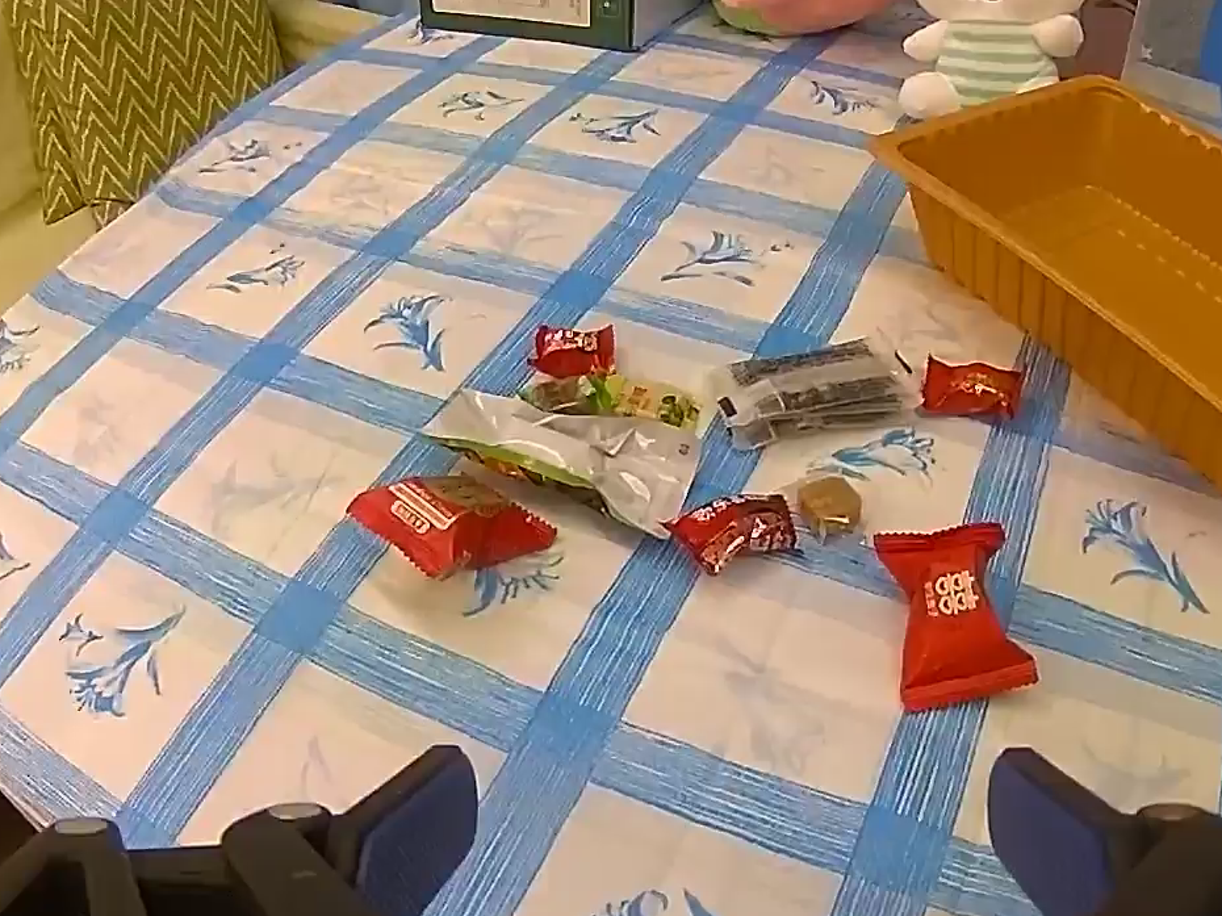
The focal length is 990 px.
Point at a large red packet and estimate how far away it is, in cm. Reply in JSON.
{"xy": [950, 615], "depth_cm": 33.4}
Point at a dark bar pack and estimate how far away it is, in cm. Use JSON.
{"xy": [811, 388], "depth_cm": 41.3}
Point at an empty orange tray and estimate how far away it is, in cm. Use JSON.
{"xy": [1036, 146], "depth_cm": 53.1}
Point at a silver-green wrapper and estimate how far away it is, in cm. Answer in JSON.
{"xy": [573, 463], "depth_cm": 38.1}
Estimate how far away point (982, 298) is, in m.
0.492
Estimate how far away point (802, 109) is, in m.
0.631
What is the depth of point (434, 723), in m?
0.326
